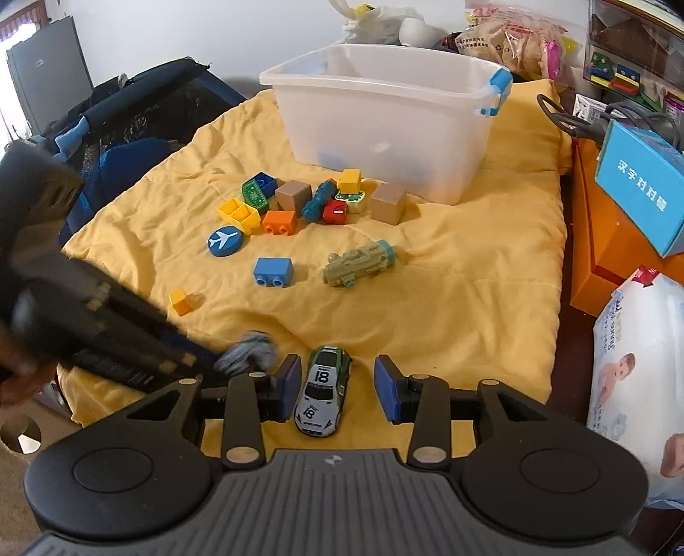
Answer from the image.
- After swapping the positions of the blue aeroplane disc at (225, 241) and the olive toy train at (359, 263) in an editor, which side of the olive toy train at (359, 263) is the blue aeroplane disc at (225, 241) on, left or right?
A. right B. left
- A.
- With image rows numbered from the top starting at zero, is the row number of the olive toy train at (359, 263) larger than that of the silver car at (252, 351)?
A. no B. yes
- A.
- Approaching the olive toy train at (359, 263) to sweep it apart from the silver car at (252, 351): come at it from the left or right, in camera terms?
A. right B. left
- B.
